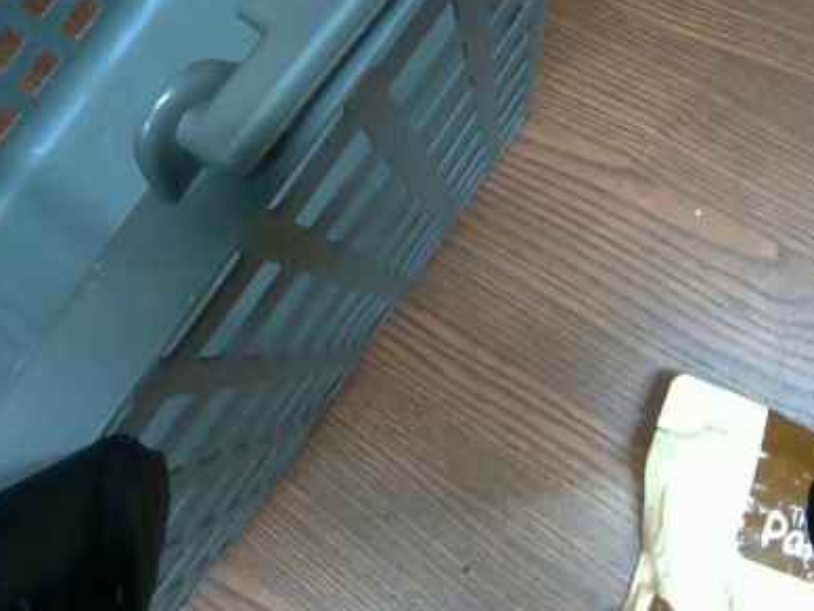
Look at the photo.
range to the grey plastic basket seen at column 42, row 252 from gripper tips ... 37 cm
